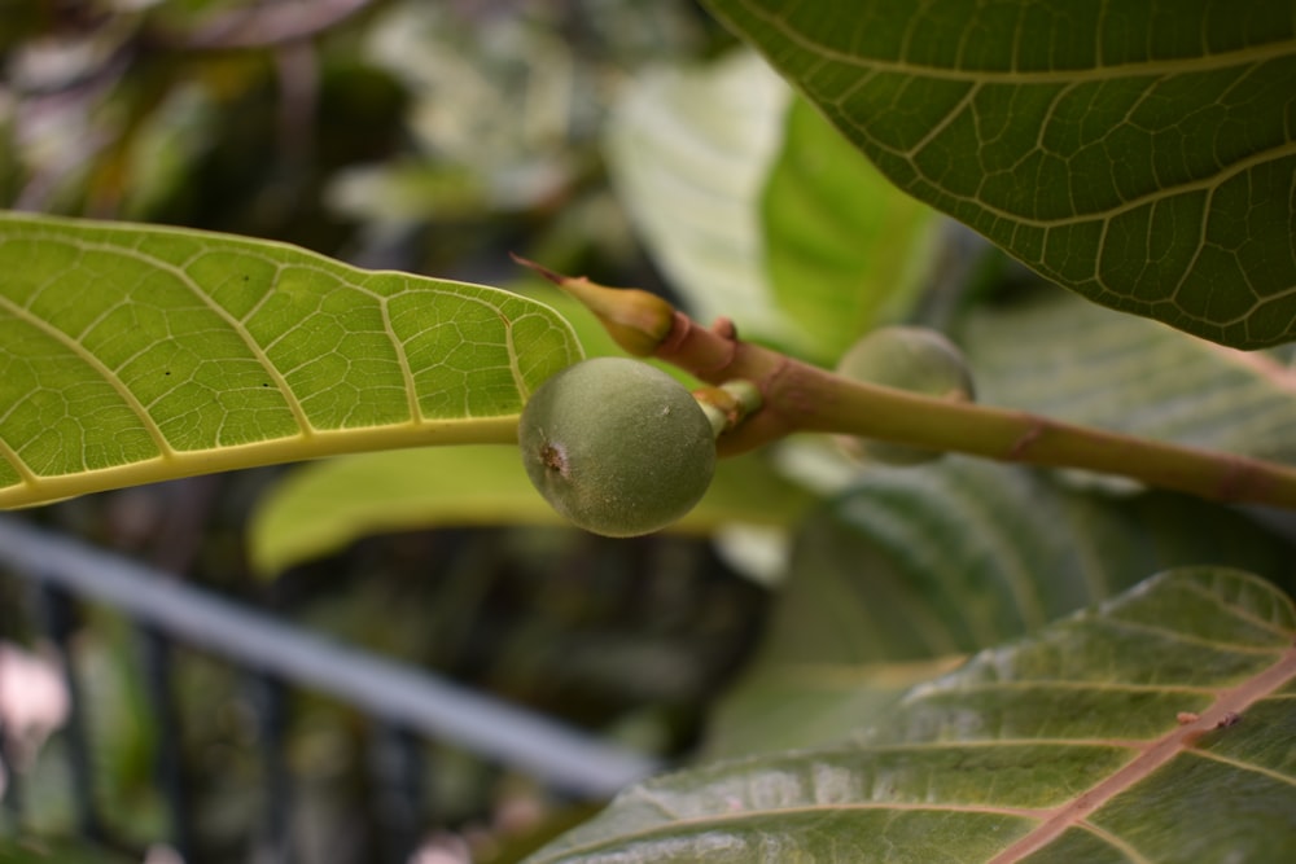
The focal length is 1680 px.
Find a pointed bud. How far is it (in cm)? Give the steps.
Position in the image: (618, 310)
Edge pixels: (513, 255), (666, 336)
Size in the image = √((666 − 513)² + (336 − 255)²) = 173 px
True size ≈ 1.9 cm
Depth = focal length × true size ÷ size in the image = 1680 × 1.9 ÷ 173 = 18.5 cm
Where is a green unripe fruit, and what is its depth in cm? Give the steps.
Position in the image: (617, 446)
Edge pixels: (524, 409), (710, 479)
Size in the image = √((710 − 524)² + (479 − 409)²) = 199 px
True size ≈ 2.2 cm
Depth = focal length × true size ÷ size in the image = 1680 × 2.2 ÷ 199 = 18.6 cm
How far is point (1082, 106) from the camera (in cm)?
17.7
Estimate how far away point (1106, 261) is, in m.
0.185
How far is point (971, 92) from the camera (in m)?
0.176
